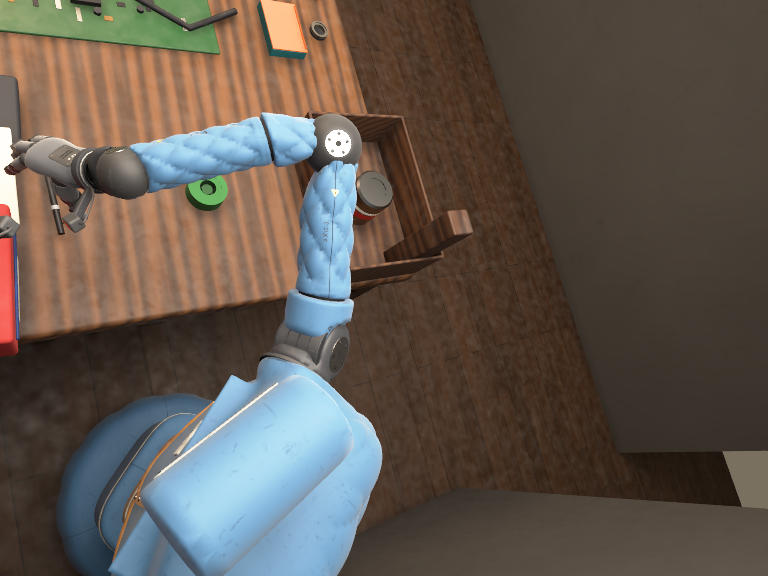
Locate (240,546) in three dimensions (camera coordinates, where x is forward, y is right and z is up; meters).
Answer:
(0.498, -0.136, -0.244)

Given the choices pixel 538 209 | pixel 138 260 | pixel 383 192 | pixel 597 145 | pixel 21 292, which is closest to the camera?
pixel 21 292

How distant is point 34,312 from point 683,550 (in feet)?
4.65

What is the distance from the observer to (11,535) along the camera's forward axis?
1445mm

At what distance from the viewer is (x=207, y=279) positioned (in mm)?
1159

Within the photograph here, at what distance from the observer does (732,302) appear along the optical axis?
2.21m

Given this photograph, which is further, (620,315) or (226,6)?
(620,315)

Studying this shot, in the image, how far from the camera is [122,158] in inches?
27.85

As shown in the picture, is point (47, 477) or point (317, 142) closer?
point (317, 142)

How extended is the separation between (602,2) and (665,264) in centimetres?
126.9

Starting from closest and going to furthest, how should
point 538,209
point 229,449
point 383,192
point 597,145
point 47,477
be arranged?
point 229,449 → point 383,192 → point 47,477 → point 597,145 → point 538,209

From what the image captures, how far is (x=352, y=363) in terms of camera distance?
2.12 metres

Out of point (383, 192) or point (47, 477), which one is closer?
point (383, 192)

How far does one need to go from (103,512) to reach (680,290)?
2.35m

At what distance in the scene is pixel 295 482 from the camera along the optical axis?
533 mm

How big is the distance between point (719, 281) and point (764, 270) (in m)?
0.17

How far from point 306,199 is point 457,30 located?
104.73 inches

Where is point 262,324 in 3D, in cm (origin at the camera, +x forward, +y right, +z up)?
(197.0, -45.4, -13.6)

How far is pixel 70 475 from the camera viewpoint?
1.41 meters

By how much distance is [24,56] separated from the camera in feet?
3.58

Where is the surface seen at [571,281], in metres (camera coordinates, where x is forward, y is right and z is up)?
(2.850, 1.013, 0.035)

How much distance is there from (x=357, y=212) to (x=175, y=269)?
45.3 centimetres

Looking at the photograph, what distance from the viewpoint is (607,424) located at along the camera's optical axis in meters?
2.78
